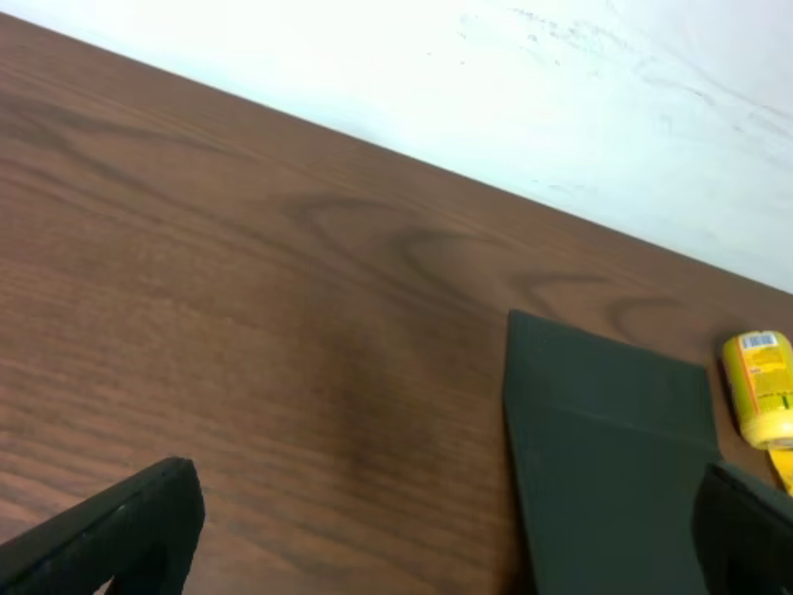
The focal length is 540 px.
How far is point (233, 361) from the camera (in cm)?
35.5
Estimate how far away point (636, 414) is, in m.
0.444
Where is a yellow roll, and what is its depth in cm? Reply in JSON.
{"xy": [772, 404], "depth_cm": 44.2}
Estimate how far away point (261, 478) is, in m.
0.326
